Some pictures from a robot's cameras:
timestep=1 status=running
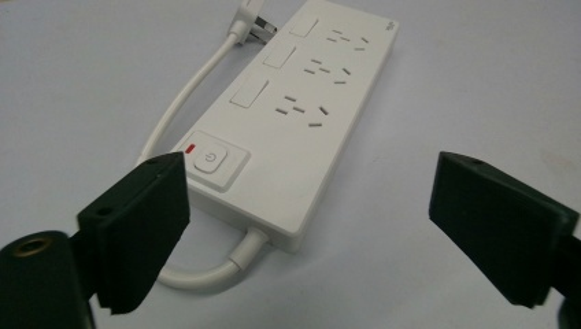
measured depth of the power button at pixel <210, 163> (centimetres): 15.9
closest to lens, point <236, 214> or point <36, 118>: point <236, 214>
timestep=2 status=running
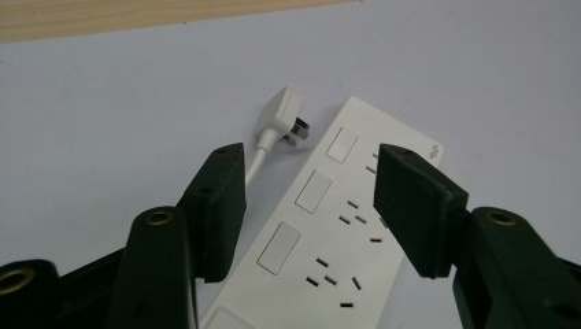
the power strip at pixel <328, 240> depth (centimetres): 18.5
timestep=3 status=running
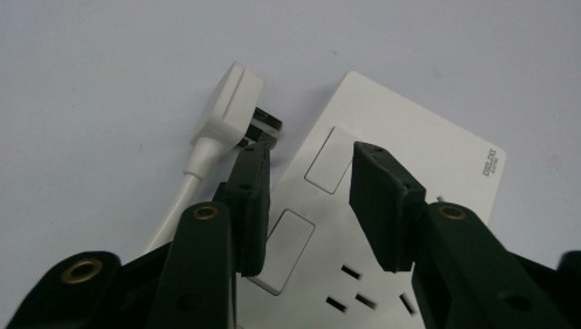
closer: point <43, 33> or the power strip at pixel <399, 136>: power strip at pixel <399, 136>
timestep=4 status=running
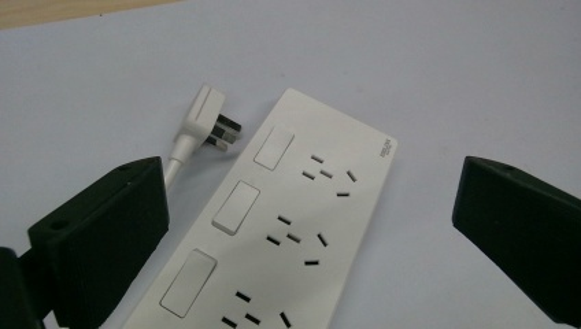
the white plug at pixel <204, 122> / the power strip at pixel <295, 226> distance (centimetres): 8.1
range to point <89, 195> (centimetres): 6.8
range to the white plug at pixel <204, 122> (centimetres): 17.6
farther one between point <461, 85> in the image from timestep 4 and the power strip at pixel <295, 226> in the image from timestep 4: point <461, 85> in the image from timestep 4
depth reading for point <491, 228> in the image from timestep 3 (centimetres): 14.8
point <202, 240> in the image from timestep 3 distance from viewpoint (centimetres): 6.3
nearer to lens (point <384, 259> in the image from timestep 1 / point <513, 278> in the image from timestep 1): point <513, 278> in the image from timestep 1
